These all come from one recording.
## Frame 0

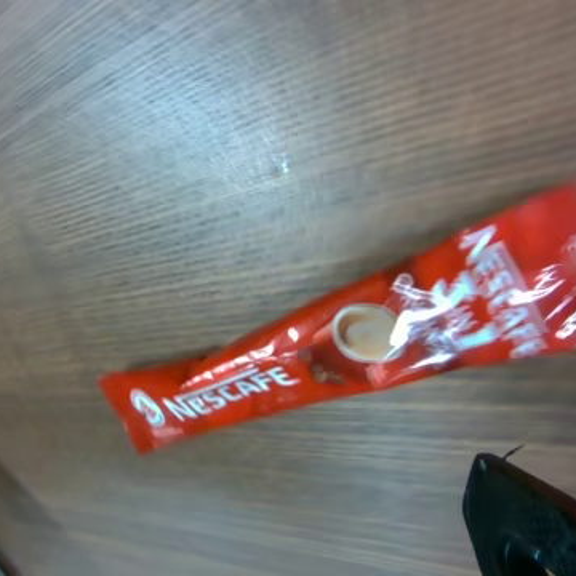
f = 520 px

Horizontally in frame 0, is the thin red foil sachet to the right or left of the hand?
right
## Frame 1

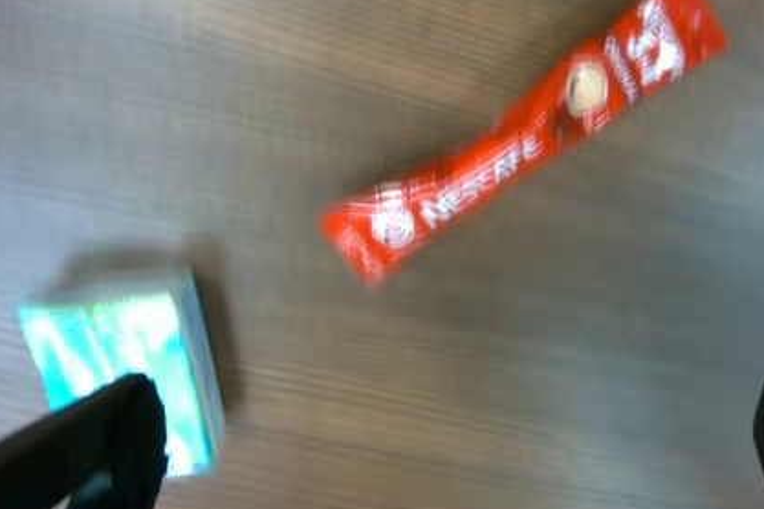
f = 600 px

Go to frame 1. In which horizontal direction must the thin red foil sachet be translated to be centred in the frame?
left
